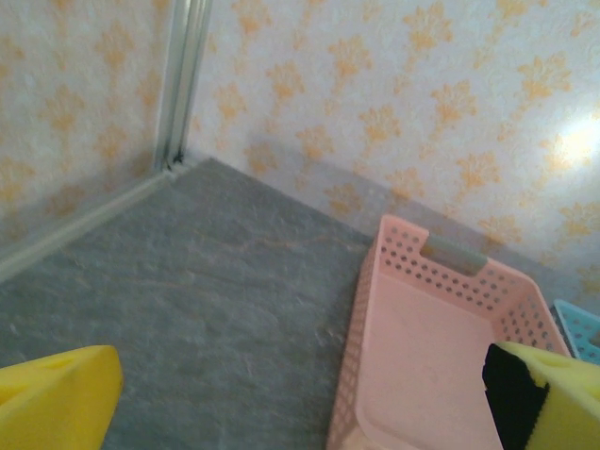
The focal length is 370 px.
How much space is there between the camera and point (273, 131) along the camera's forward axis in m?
0.553

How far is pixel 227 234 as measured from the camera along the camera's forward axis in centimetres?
46.6

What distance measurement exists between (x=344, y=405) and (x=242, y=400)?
3.35 inches

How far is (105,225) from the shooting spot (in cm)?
40.8

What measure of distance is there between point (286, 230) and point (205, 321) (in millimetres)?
193

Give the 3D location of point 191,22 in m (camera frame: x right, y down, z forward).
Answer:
(-0.146, -0.271, 0.491)

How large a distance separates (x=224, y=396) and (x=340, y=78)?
399 mm

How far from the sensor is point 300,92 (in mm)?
513

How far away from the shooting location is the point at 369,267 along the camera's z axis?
16.14 inches

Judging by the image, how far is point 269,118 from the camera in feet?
1.789

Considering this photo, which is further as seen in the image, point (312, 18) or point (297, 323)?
point (312, 18)

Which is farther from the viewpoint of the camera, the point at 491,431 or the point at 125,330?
the point at 491,431

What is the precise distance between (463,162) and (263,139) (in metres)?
0.284

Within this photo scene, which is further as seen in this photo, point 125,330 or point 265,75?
point 265,75

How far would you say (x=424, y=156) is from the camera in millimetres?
499

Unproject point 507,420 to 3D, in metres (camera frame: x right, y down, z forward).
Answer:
(0.047, 0.044, 0.084)

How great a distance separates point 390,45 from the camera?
1.483ft

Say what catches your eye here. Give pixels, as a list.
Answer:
- pink basket [361,310]
